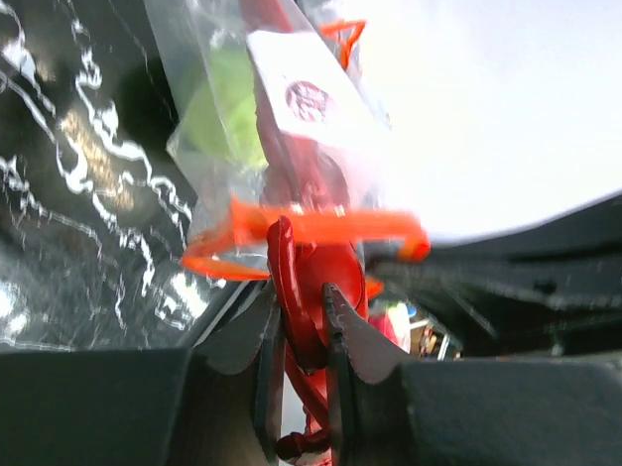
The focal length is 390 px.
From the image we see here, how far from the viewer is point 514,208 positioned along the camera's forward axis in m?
0.66

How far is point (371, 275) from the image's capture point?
0.643ft

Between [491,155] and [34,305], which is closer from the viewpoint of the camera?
[34,305]

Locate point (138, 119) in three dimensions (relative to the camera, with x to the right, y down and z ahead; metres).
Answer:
(-0.135, -0.089, 0.302)

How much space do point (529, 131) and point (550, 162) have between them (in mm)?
60

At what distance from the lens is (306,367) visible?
0.12 m

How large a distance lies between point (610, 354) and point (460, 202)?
55.7 cm

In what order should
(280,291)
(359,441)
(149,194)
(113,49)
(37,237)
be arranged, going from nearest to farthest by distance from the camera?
(359,441) → (280,291) → (37,237) → (113,49) → (149,194)

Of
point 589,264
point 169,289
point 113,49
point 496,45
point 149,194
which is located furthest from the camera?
point 496,45

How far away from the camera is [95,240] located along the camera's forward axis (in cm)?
28.4

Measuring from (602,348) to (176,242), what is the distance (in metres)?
0.32

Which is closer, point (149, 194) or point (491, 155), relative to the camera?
point (149, 194)

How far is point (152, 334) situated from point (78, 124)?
0.18m

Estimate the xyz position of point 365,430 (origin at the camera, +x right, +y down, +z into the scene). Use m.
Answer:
(0.008, 0.029, 0.057)

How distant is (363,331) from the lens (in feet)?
0.31

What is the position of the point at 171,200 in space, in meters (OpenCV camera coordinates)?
(-0.123, -0.028, 0.341)

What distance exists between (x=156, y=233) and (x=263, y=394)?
28.1cm

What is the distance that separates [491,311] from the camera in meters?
0.20

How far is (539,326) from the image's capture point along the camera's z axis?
0.619 ft

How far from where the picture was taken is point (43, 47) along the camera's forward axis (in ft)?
0.78

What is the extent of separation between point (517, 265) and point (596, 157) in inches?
19.54

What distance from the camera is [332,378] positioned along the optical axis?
0.312ft

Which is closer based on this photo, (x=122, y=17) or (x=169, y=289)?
(x=122, y=17)
